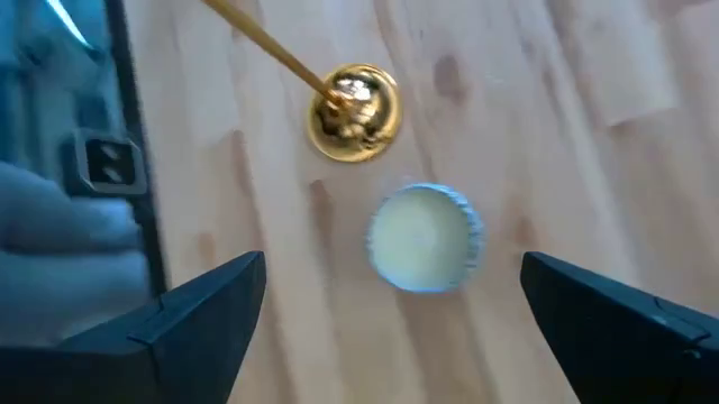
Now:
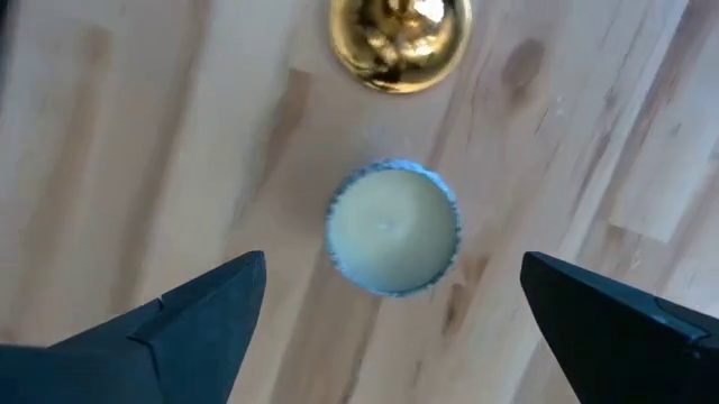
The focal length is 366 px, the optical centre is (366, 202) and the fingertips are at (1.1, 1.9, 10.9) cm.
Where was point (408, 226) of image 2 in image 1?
[431, 229]
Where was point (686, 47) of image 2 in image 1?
out of view
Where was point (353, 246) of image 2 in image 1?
[402, 266]
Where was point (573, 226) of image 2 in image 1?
[578, 148]
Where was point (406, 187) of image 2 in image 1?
[412, 203]
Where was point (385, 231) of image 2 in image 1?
[419, 243]
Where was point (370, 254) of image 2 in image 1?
[417, 266]
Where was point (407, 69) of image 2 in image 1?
[371, 133]
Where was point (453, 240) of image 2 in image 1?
[467, 223]
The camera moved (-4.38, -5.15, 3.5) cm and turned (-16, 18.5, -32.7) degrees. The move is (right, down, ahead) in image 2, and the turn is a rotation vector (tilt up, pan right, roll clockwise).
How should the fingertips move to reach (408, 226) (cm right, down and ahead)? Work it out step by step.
Same point in image 1: (431, 229)
Lens distortion: small
With the camera's turn undone = (431, 229) rotated by (16, -18.5, 32.7) degrees = (321, 128)
Disparity in y = 128 - 226 = -98 px
Pixels from centre = 128 - 202 = -74 px
Depth = (focal length * move down - pixels from centre * move ahead) / disparity = (366 * (-5.15) - (-74) * 3.5) / (-98) = (-1884.9 - (-259)) / (-98) = -1625.9 / (-98) = 16.6 cm
Right of the camera = (x - centre x) * depth / focal length = (408 - 366) * 16.6 / 366 = 1.9 cm
Down from the camera = (y - centre y) * depth / focal length = (226 - 202) * 16.6 / 366 = 1.1 cm
Offset = (right, down, depth) - fingertips = (1.9, 1.1, 16.6) - (1.1, 1.9, 10.9) = (0.8, -0.8, 5.7) cm
Would closing now pinch that exact spot? no
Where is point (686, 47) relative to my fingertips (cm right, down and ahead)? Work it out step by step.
Same point in image 1: out of view, so can't triangulate
Depth ≈ 18.3 cm
Right of the camera ≈ 16.2 cm
Down from the camera ≈ -7.9 cm
Offset = (right, down, depth) - fingertips = (16.2, -7.9, 18.3) - (1.1, 1.9, 10.9) = (15.1, -9.8, 7.4) cm
Would closing now pinch that exact spot? no
